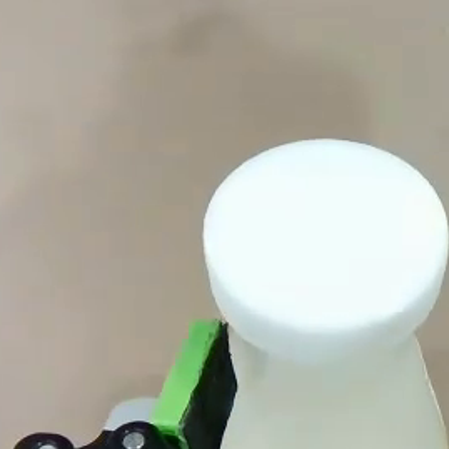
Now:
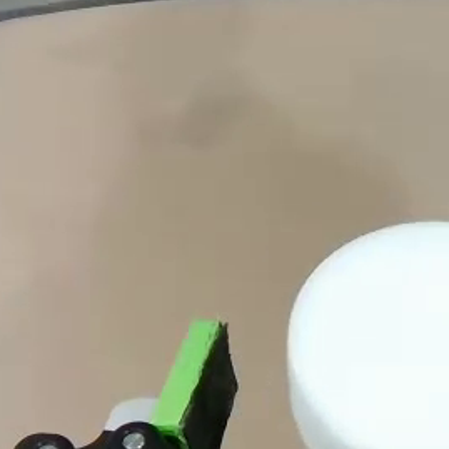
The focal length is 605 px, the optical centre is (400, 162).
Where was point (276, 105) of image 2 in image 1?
[255, 21]
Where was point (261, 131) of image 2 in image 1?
[240, 44]
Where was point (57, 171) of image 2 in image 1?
[53, 83]
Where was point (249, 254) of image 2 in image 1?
[223, 156]
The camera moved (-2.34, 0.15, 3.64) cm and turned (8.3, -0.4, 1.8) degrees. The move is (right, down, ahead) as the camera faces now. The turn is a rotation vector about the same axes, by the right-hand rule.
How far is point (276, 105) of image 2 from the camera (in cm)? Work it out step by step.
In image 1: (255, 21)
Lens distortion: too large to triangulate
Depth: about 45.6 cm
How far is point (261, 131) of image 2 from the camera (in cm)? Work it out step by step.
In image 1: (240, 44)
Lens distortion: too large to triangulate
Depth: about 42.7 cm
